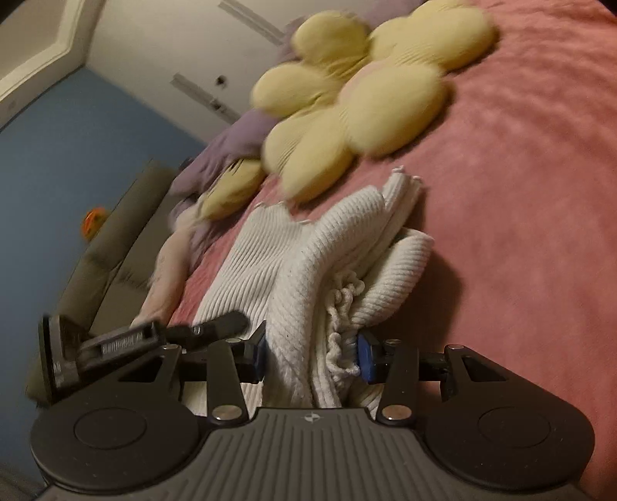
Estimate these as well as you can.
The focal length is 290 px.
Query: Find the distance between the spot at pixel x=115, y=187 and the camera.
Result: It's 172.4 cm away.
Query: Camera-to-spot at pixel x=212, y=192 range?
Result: I'd say 83.4 cm.
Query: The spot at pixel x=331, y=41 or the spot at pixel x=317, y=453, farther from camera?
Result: The spot at pixel x=331, y=41, it's more distant.
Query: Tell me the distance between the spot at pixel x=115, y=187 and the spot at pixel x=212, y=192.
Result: Just about 148.9 cm.
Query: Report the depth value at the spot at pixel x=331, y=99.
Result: Its depth is about 51.1 cm.
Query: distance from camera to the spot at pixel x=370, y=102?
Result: Approximately 30.6 cm.
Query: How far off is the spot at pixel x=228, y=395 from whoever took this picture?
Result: It's 6.3 cm away.
